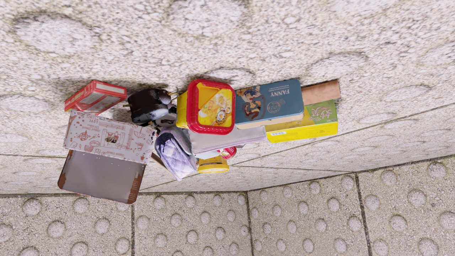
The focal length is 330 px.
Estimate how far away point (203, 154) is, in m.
1.012
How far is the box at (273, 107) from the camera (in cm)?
75.9
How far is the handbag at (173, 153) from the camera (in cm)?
89.4
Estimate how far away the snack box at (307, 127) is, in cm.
96.3
